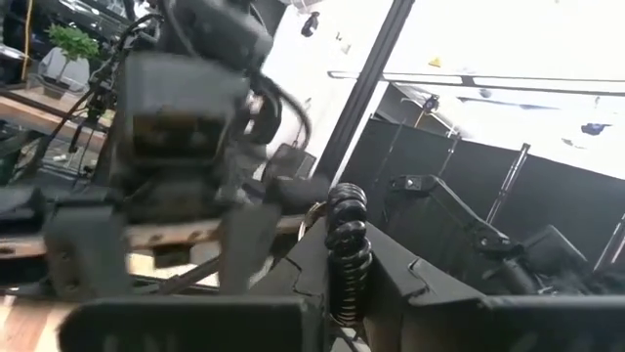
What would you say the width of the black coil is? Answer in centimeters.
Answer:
1.1 centimeters.
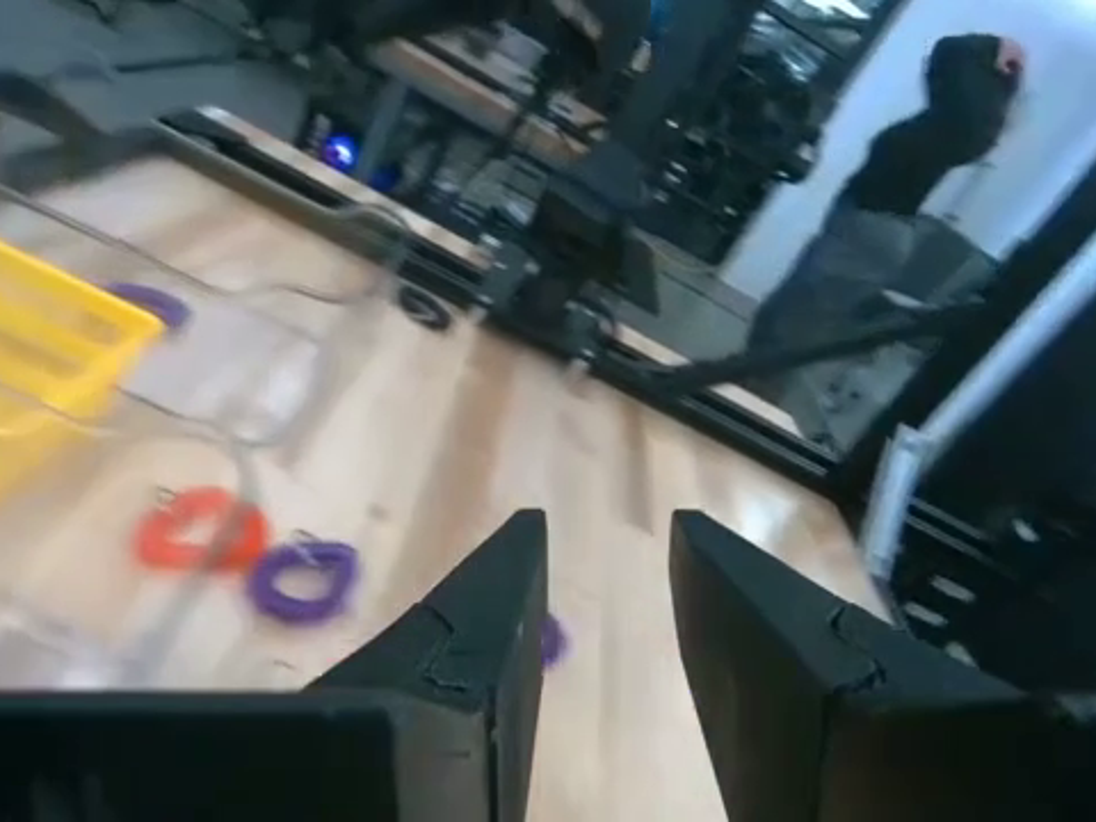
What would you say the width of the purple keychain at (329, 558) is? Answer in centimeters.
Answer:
4.4 centimeters.
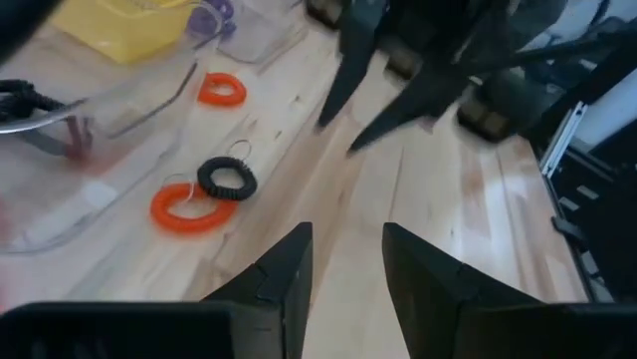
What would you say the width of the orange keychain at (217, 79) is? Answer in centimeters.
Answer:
4.7 centimeters.
